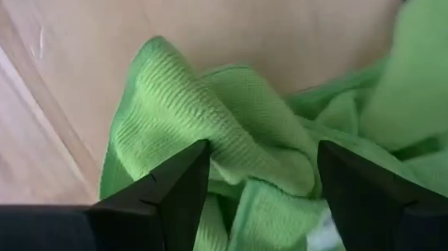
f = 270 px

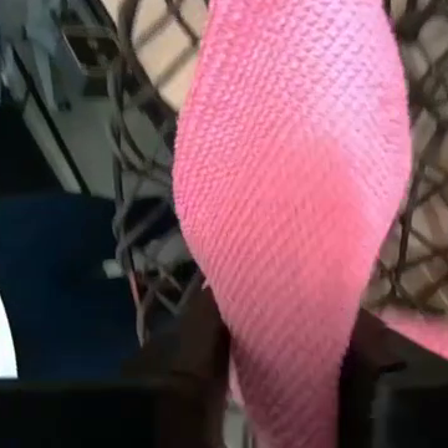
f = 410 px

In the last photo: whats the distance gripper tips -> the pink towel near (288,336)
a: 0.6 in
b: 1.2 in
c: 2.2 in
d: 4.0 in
b: 1.2 in
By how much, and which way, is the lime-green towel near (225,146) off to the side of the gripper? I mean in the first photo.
0.7 in left
